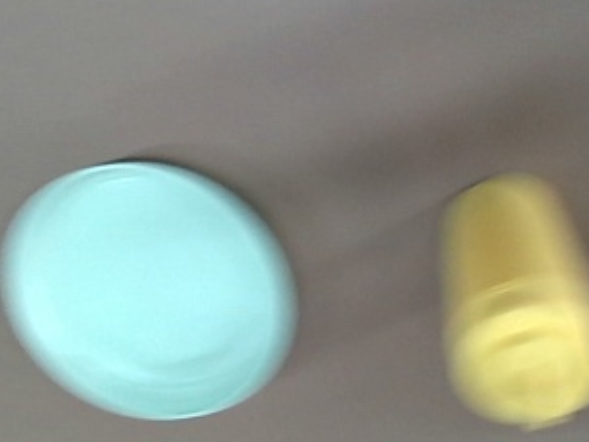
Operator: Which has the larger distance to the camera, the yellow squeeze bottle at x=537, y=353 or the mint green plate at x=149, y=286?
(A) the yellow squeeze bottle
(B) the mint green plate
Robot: B
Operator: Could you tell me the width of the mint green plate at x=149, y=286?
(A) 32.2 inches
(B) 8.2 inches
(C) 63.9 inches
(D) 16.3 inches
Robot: B
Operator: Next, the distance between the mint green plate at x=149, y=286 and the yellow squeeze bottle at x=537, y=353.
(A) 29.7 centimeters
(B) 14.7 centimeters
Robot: A
